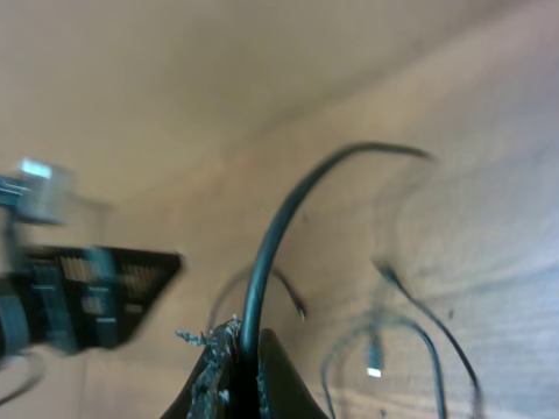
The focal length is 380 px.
sensor-to-point at [191, 84] distance (centimeters):
51.0
camera-to-point at [257, 179] distance (centimeters):
59.7
the point at [440, 386] camera range (centimeters):
35.8
the point at [99, 116] depth from viewpoint (centimeters):
58.0
the point at [415, 139] camera range (centimeters):
43.0
viewer distance to the point at [191, 65] (centimeters):
47.5
the point at [536, 381] distance from the point at [191, 65] (centimeters):
47.9
